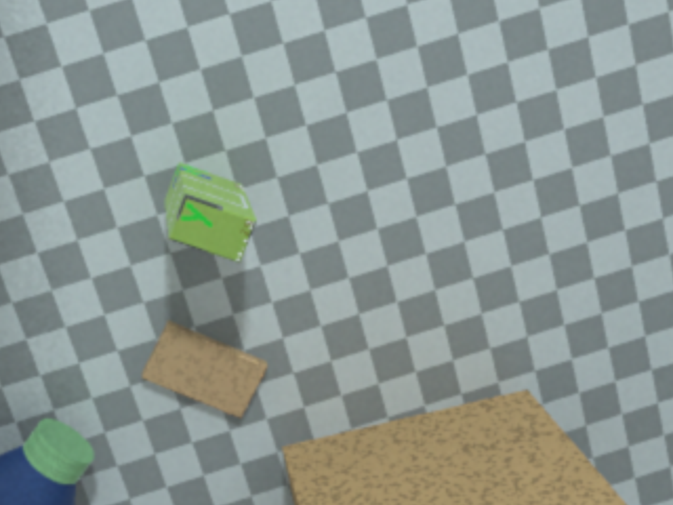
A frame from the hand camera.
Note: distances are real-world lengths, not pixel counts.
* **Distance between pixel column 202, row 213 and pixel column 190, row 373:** 110 millimeters
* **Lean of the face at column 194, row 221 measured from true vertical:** 90 deg
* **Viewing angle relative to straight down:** 20 deg
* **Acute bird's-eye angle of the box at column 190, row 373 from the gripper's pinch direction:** 27 deg
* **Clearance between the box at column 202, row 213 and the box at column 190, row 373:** 54 millimeters
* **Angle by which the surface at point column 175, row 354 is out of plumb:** 90 deg
